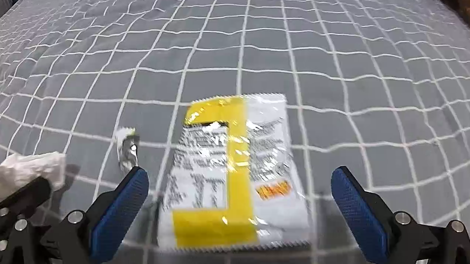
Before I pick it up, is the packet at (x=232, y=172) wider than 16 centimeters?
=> no
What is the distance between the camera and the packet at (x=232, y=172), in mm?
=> ~136 millimeters
